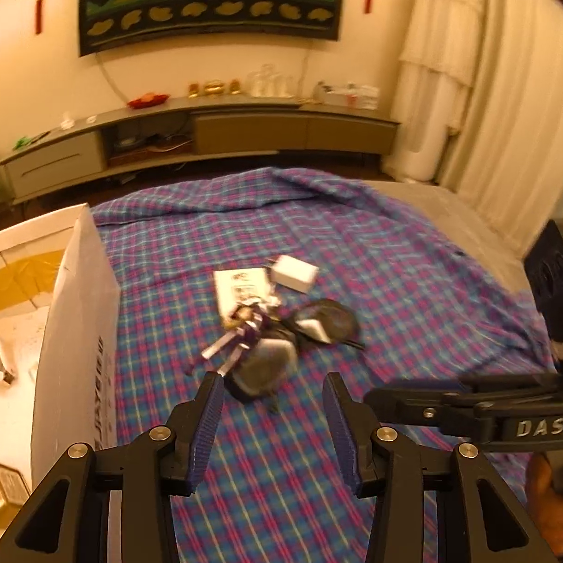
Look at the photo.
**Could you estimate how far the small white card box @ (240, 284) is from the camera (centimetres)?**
28.2cm

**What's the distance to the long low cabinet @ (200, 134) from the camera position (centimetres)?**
115.4cm

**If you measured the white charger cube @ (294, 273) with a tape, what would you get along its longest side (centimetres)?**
5.2cm

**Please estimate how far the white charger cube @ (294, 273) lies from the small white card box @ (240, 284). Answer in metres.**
0.062m

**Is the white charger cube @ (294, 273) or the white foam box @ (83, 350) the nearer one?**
the white foam box

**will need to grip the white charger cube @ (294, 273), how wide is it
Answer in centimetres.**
3.4cm

